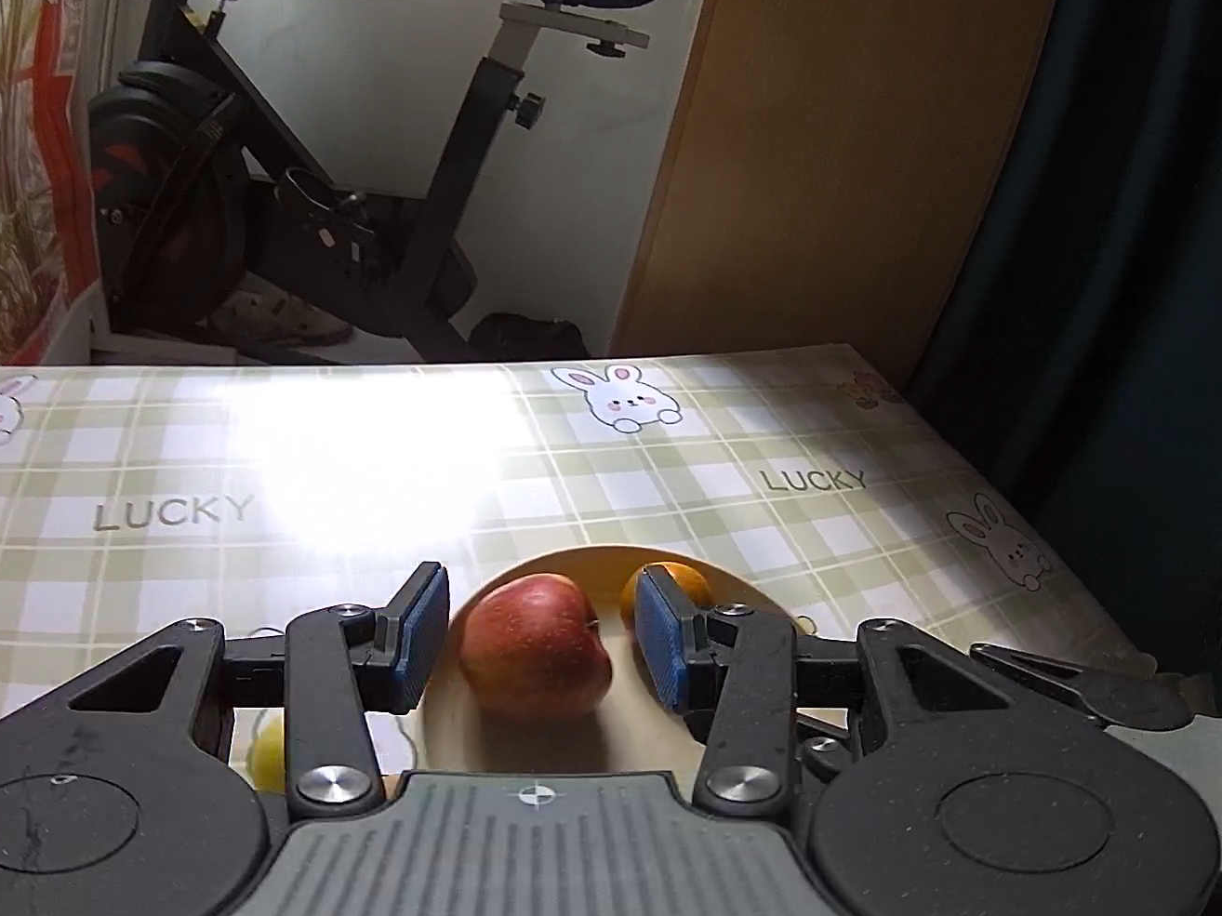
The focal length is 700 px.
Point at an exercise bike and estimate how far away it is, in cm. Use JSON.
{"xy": [188, 217], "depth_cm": 105.2}
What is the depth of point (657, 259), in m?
0.655
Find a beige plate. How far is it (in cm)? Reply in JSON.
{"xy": [632, 733], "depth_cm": 28.5}
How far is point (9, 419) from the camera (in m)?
0.360
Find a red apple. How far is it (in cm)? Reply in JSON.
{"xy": [534, 662], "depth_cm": 25.4}
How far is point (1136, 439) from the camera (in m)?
0.395
